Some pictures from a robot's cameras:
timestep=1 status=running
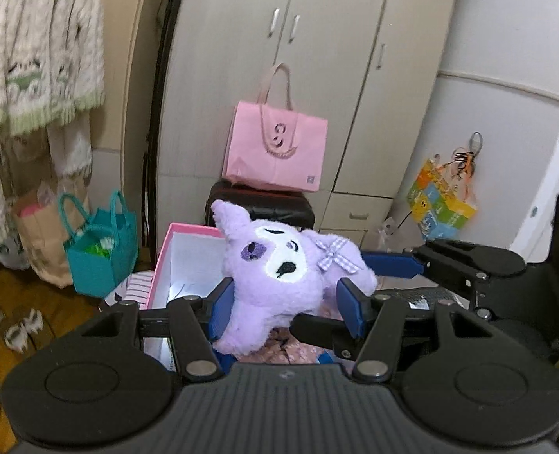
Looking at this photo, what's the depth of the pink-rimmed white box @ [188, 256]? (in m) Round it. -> 0.33
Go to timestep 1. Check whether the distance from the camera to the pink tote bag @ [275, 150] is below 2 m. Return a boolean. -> True
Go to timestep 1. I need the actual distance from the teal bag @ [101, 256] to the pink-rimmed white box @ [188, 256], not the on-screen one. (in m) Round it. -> 0.61
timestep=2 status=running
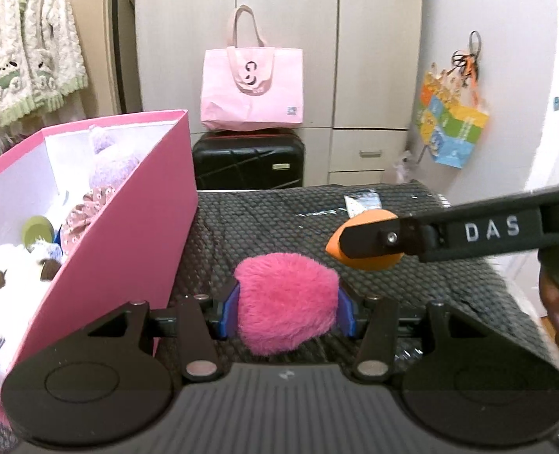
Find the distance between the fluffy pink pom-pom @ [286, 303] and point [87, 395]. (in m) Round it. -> 0.10
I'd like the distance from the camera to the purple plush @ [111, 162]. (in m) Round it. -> 0.25
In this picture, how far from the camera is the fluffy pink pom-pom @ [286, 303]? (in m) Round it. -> 0.13
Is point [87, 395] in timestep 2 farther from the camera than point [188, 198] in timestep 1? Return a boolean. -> False
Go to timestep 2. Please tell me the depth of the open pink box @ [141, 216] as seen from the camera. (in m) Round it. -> 0.16
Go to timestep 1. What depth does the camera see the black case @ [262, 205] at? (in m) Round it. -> 0.92
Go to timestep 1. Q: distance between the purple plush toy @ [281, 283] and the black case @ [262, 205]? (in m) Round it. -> 0.78
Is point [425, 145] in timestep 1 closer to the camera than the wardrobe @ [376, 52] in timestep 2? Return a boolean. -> False
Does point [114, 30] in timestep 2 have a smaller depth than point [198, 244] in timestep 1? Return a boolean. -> False
